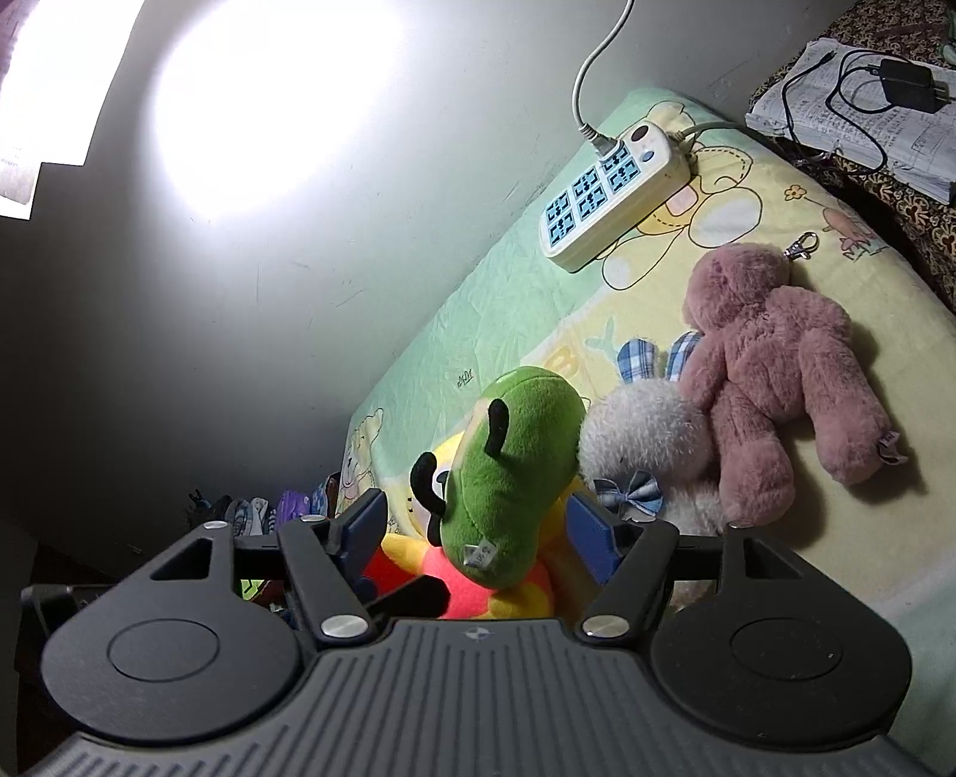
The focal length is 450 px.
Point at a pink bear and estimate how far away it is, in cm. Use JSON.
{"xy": [777, 371], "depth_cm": 17.8}
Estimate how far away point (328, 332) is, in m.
0.72
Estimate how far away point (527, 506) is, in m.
0.23
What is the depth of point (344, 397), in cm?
83.3
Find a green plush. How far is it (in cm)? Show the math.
Position in the image: (514, 467)
Edges: (443, 548), (583, 401)
Apparent span = sqrt((583 - 443)^2 + (548 - 401)^2) = 203 px
Real span: about 11.3 cm
Depth = focal length * real span / apparent span = 450 * 11.3 / 203 = 25.0 cm
